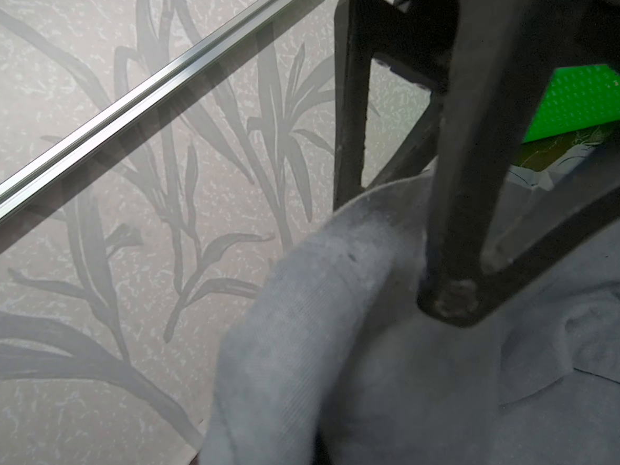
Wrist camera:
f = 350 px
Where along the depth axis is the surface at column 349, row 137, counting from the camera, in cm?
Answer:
12.8 centimetres
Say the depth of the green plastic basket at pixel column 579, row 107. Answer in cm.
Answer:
43.5 centimetres
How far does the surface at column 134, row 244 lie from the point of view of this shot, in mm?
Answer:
480 millimetres
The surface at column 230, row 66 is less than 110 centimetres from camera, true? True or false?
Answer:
True
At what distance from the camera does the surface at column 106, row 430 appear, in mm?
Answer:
470 millimetres
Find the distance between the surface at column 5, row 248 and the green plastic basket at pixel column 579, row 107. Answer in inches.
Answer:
28.1 inches
